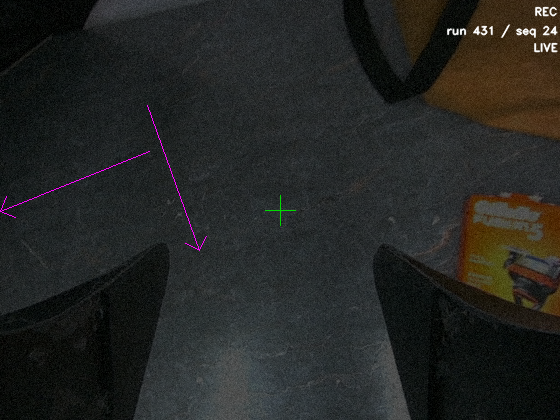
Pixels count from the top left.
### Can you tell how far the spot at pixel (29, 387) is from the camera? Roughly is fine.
0.06 metres.

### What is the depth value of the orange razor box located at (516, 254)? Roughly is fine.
0.36 metres.

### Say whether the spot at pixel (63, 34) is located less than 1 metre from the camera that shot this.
Yep.

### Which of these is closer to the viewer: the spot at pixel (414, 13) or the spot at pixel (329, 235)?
The spot at pixel (414, 13).

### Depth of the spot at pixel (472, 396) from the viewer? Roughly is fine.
0.08 metres.

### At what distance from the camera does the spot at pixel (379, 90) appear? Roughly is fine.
0.46 metres.

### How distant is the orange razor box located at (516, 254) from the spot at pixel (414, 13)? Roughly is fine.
0.25 metres.

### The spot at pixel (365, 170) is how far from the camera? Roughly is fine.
0.44 metres.

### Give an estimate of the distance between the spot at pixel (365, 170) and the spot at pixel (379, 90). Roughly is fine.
0.11 metres.

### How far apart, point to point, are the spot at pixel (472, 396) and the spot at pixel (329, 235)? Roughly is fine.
0.35 metres.

